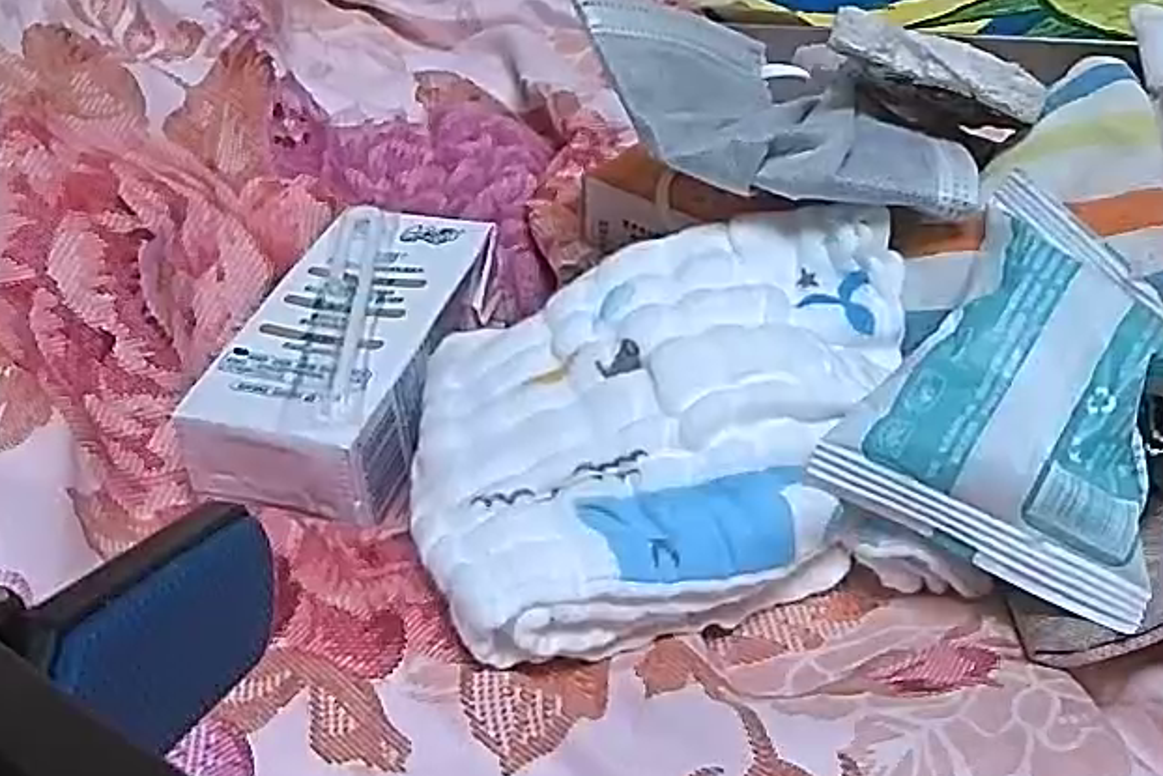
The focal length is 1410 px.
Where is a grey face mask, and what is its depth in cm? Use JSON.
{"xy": [767, 126], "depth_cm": 36.3}
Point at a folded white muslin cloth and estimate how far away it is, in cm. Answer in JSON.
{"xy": [655, 425], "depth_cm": 30.8}
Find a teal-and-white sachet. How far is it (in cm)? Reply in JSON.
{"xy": [1010, 416], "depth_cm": 29.4}
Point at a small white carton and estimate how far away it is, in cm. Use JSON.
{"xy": [337, 369], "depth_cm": 35.8}
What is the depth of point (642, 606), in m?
0.286
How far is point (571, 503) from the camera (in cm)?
29.3
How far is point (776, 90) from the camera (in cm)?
37.0
